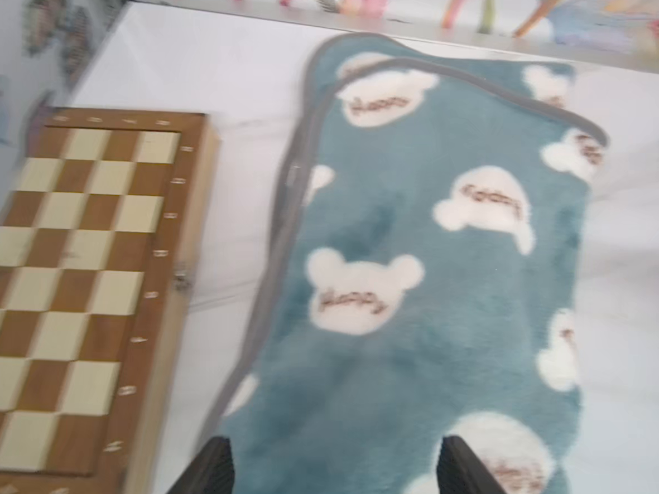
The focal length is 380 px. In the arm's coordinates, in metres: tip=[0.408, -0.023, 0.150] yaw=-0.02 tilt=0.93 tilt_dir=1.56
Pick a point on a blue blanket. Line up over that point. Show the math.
Blue blanket: pixel (445, 233)
Spot straight below the gripper: (343, 451)
Gap right in the picture ≈ 0.063 m
Gap up in the picture ≈ 0.111 m
Picture right, in the arm's axes = (cos(yaw), sin(yaw)) = (cos(-0.02), sin(-0.02)) = (1.000, -0.020)
Picture up, in the arm's axes = (-sin(yaw), cos(yaw)) = (0.020, 1.000)
Move = gap right × picture right + gap up × picture up = 0.063 × (1.000, -0.020) + 0.111 × (0.020, 1.000) = (0.065, 0.110) m
New position = tip + move = (0.408, -0.023) + (0.065, 0.110) = (0.473, 0.087) m
Distance to move = √(0.065² + 0.110²) = 0.128 m
Lined up already (within 0.02 m)? 0.128 ≥ 0.02, so no
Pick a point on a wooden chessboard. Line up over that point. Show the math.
Wooden chessboard: pixel (35, 430)
Spot straight below the gripper: (343, 451)
Gap right in the picture ≈ -0.162 m
Gap up in the picture ≈ 0.011 m
Picture right, in the arm's axes = (cos(yaw), sin(yaw)) = (cos(-0.02), sin(-0.02)) = (1.000, -0.020)
Picture up, in the arm's axes = (-sin(yaw), cos(yaw)) = (0.020, 1.000)
Move = gap right × picture right + gap up × picture up = -0.162 × (1.000, -0.020) + 0.011 × (0.020, 1.000) = (-0.162, 0.014) m
New position = tip + move = (0.408, -0.023) + (-0.162, 0.014) = (0.246, -0.009) m
Distance to move = √((-0.162)² + 0.014²) = 0.163 m
Lined up already (within 0.02 m)? 0.163 ≥ 0.02, so no
